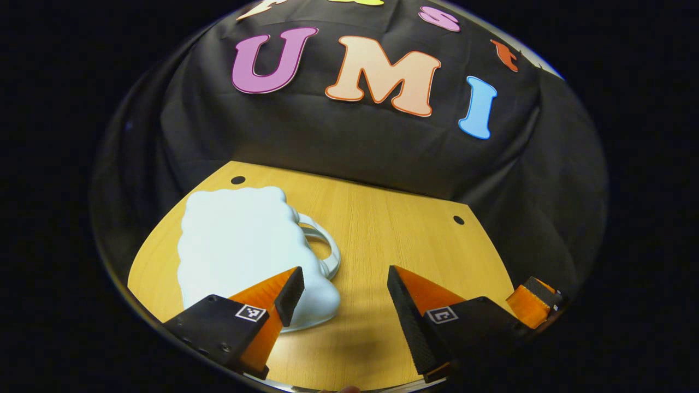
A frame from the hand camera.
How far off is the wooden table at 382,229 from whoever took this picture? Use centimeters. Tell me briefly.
I'd estimate 47.3 cm.
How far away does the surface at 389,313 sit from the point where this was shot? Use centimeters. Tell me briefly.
26.5 cm or so.
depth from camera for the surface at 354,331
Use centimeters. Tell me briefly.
Approximately 22.2 cm.
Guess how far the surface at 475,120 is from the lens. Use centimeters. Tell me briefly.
Approximately 40.8 cm.
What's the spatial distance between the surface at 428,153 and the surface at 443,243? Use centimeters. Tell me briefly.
About 33.9 cm.
